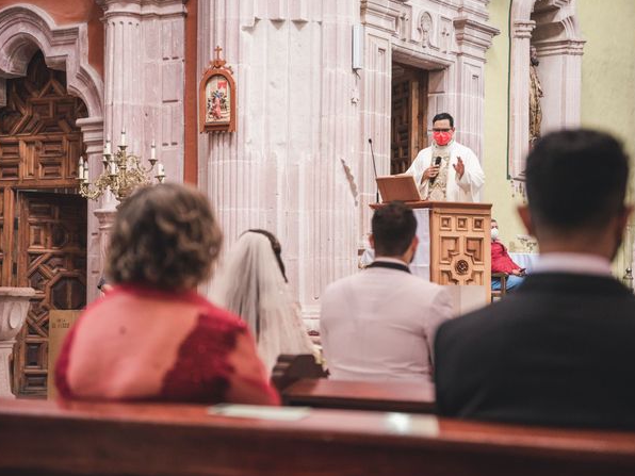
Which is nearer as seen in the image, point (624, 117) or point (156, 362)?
point (156, 362)

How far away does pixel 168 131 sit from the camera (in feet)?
40.5

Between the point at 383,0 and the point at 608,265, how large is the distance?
37.0 feet

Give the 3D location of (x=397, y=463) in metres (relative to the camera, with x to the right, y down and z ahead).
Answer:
(0.16, 0.45, 2.32)

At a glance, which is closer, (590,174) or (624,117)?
(590,174)

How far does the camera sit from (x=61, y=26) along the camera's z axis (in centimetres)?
1319

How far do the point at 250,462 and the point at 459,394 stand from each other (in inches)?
22.6

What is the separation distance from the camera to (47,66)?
45.4ft

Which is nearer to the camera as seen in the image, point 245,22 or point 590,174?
point 590,174

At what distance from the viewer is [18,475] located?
2.78 meters

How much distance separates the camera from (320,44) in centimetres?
1175

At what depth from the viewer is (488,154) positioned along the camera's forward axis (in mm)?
16372

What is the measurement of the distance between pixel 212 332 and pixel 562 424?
39.2 inches

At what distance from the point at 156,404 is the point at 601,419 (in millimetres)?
1099

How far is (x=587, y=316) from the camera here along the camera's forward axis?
257 centimetres

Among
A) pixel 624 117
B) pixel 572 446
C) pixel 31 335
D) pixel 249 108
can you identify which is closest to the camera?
pixel 572 446

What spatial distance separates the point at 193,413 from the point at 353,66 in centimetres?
956

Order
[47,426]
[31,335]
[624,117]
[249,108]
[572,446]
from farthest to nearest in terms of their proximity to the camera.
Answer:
[624,117] → [31,335] → [249,108] → [47,426] → [572,446]

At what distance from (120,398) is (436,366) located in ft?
2.74

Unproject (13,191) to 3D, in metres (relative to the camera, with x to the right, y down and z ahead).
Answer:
(-3.69, -0.57, 14.05)

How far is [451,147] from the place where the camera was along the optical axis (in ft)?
37.7

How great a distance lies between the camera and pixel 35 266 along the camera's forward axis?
45.4 feet

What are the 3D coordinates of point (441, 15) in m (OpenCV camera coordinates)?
(1.61, -2.88, 15.01)
